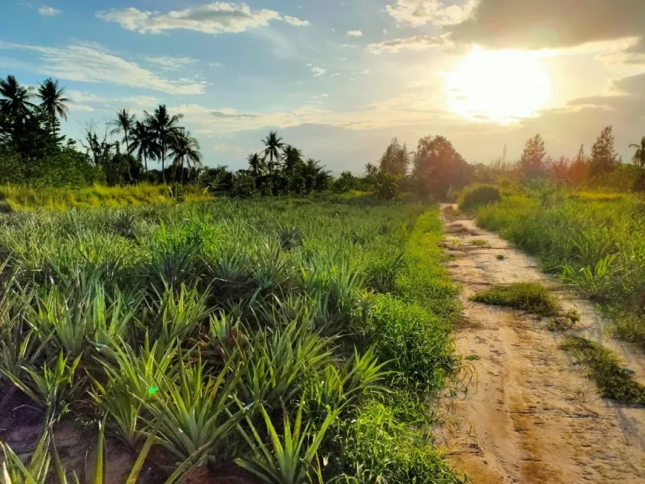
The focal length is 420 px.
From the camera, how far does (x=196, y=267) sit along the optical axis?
15.7ft

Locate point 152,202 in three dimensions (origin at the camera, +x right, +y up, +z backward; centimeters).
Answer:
(-937, 217, -2345)

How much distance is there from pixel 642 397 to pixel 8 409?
431 centimetres

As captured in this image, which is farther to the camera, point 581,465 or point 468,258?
point 468,258

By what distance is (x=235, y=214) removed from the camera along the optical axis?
1212cm

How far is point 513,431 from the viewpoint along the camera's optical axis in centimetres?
284

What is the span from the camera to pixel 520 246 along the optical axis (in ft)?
33.6

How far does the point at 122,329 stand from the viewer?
309 centimetres

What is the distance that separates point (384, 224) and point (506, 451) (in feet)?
31.2

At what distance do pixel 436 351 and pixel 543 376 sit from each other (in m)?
0.87

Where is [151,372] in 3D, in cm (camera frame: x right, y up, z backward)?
(-100, -76, -249)

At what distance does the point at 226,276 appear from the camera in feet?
14.8

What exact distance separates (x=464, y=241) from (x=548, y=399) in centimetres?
925

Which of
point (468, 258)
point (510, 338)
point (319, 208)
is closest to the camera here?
point (510, 338)

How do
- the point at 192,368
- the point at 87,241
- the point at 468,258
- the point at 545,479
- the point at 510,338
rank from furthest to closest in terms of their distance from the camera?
1. the point at 468,258
2. the point at 87,241
3. the point at 510,338
4. the point at 192,368
5. the point at 545,479

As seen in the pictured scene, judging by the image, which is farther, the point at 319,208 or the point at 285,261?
the point at 319,208

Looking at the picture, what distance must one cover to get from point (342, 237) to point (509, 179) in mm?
47138

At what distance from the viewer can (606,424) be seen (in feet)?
9.39

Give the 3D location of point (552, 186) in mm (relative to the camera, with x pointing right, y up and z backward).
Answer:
(12097, 2904, -22391)

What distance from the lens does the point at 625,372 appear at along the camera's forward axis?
3514 mm

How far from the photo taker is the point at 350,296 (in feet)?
13.8

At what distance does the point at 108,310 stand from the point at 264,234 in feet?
13.8
